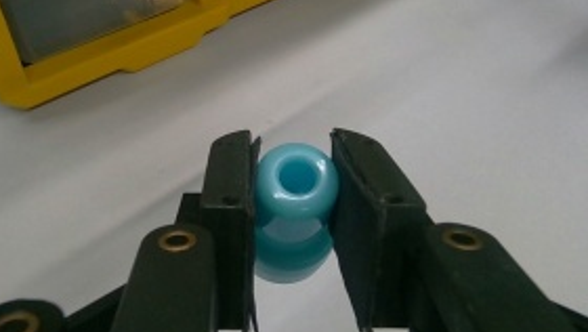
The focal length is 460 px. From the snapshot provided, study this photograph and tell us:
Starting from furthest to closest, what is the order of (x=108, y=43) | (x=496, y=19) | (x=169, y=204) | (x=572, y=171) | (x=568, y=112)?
(x=496, y=19) > (x=568, y=112) > (x=572, y=171) > (x=108, y=43) > (x=169, y=204)

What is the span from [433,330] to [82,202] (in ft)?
0.632

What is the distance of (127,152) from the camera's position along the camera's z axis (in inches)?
9.44

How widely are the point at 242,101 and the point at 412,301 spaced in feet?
0.706

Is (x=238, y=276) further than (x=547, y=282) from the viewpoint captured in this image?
No

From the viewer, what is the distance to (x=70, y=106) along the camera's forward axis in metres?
0.251

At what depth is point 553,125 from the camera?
0.318m

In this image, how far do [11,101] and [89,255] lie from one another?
3.69 inches

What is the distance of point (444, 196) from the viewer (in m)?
0.264

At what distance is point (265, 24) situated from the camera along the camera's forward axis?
32.8 centimetres

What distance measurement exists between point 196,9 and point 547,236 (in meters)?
0.243

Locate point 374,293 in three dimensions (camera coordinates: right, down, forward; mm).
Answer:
(13, 21, 80)

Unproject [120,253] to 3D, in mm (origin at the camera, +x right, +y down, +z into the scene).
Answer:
(-81, 41, 207)

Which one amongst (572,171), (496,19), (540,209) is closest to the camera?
(540,209)

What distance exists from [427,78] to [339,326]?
0.189m

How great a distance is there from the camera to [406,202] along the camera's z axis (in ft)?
0.253

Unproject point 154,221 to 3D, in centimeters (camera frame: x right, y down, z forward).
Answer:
(-6.9, 2.7, 22.0)

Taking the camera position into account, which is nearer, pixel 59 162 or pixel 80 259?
pixel 80 259

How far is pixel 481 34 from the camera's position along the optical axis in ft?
1.207

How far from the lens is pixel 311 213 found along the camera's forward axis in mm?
92

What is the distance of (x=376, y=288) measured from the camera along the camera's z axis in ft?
0.262

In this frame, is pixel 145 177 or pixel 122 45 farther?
pixel 122 45

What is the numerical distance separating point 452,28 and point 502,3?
0.072 meters
